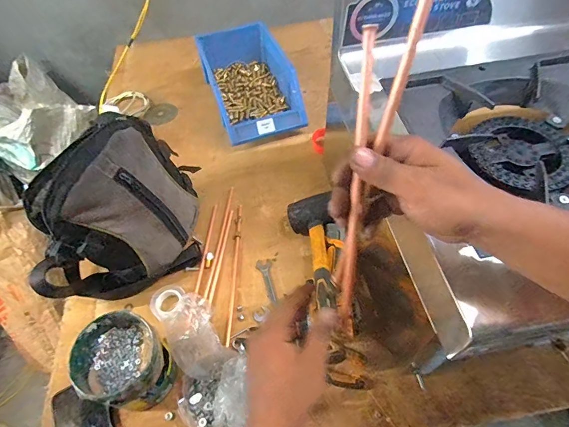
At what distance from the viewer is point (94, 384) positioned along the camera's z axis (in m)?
0.495

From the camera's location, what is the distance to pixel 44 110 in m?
1.036

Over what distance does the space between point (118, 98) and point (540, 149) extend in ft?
3.151

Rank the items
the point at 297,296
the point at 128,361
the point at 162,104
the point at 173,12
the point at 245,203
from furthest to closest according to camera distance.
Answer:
the point at 173,12
the point at 162,104
the point at 245,203
the point at 128,361
the point at 297,296

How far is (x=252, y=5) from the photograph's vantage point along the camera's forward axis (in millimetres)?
1176

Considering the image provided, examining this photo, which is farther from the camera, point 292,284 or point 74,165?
point 292,284

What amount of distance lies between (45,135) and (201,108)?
502 millimetres

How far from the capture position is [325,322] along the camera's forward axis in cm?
34.9

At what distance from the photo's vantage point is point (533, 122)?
0.499m

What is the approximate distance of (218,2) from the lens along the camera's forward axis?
1.126 meters

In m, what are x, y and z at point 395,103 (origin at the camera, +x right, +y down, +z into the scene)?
(0.078, -0.078, 0.255)

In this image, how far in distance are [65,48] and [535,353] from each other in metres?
1.438

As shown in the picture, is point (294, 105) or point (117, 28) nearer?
point (294, 105)

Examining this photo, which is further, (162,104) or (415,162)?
(162,104)

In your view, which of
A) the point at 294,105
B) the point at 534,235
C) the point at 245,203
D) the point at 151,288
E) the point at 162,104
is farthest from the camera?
the point at 162,104

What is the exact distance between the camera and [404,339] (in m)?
0.599

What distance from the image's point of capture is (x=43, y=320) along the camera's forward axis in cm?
115.2

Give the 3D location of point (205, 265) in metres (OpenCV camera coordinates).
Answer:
(-0.151, 0.098, 0.687)

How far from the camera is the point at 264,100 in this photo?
0.951 metres

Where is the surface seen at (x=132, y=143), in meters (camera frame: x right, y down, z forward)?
(-0.250, -0.115, 0.592)

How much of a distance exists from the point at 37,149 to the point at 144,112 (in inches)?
15.68

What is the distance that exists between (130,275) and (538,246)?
590 millimetres

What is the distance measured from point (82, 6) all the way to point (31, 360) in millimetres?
1202
